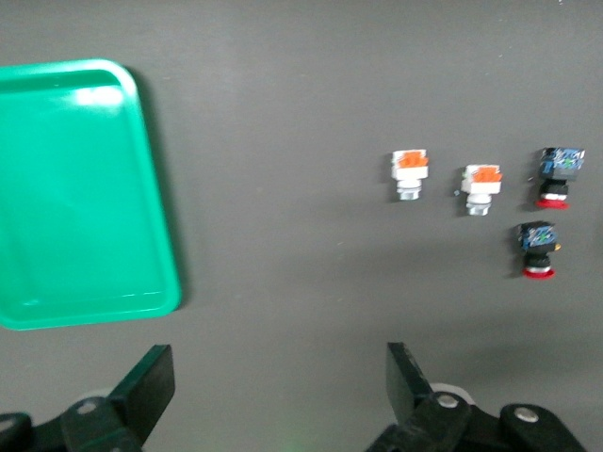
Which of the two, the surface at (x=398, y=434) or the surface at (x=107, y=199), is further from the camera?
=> surface at (x=107, y=199)
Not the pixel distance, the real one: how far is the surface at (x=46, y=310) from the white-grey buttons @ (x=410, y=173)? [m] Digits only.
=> 0.534
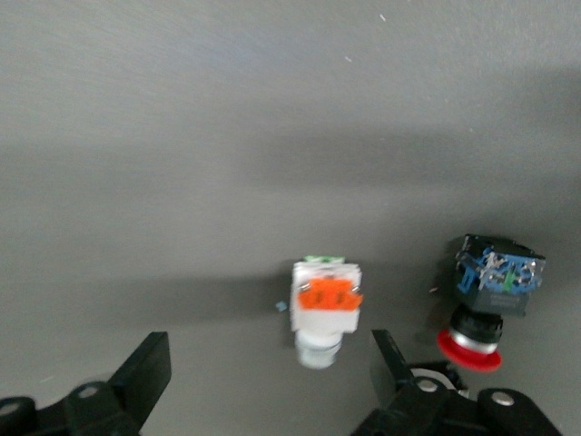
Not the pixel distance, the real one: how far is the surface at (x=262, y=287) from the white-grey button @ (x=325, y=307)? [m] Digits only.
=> 0.047
